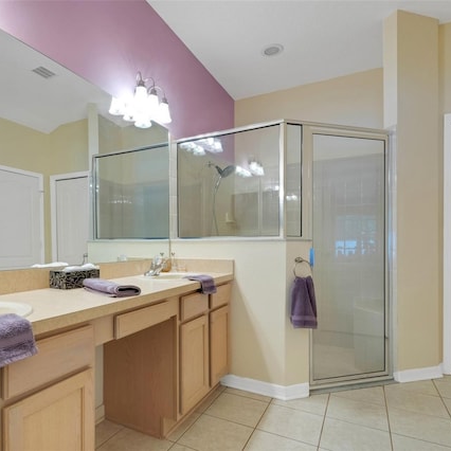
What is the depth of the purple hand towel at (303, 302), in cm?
208.6
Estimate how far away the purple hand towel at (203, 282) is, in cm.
196.1
